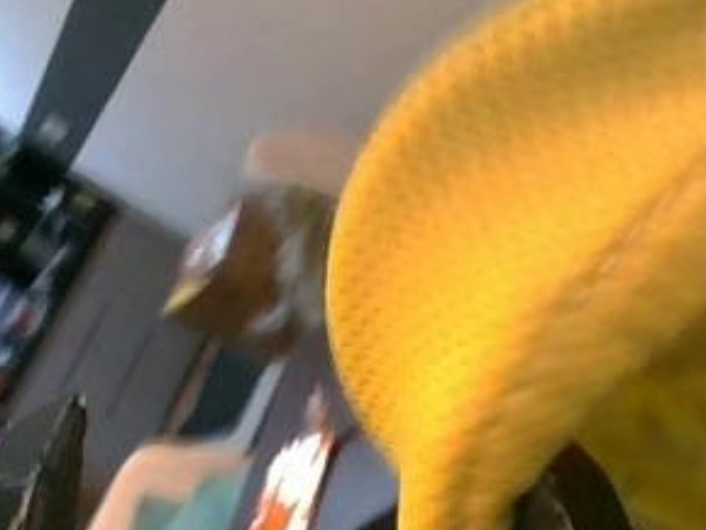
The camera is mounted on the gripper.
### What's the depth to point x=294, y=501? No need to be exact. Tell me briefly.
From the lens, point x=294, y=501 is about 91 centimetres away.

### Guess how far point x=438, y=306 is from the lens. No need to be exact. Tell me briefly.
From where the picture was taken, point x=438, y=306 is about 8 centimetres away.

### closest to cam between point x=460, y=238 and point x=289, y=448? Tell me briefly.
Measured from the camera, the closer of point x=460, y=238 and point x=289, y=448 is point x=460, y=238.

### Distance of point x=384, y=255 from the lens? No need to be exact. Tell me briefly.
Looking through the camera, point x=384, y=255 is about 8 centimetres away.

### Point x=384, y=255 is how far from point x=682, y=177? No need to be exact. Tell me briefly.
Taking depth into account, point x=682, y=177 and point x=384, y=255 are 2 centimetres apart.

### How far does the camera sit from point x=475, y=186? No need to be exact. Tell me briefly.
Measured from the camera, point x=475, y=186 is 8 centimetres away.

